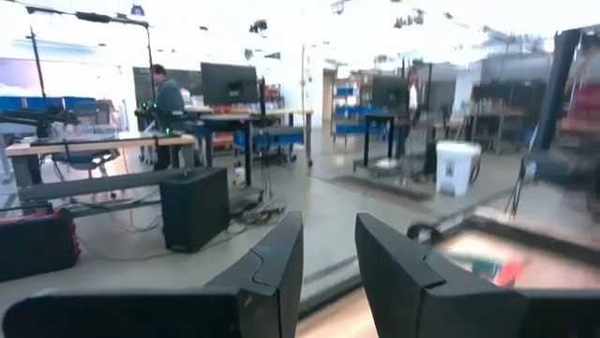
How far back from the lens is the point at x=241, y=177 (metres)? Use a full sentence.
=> From the lens, the point at x=241, y=177 is about 3.75 m away.
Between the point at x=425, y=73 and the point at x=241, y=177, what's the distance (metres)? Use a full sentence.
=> The segment joining the point at x=425, y=73 and the point at x=241, y=177 has a length of 3.68 m.
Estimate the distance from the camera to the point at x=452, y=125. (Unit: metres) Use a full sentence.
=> From the viewpoint of this photo, the point at x=452, y=125 is 5.05 m away.
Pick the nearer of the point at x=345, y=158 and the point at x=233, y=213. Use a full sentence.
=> Out of the point at x=345, y=158 and the point at x=233, y=213, closest to the camera is the point at x=233, y=213.
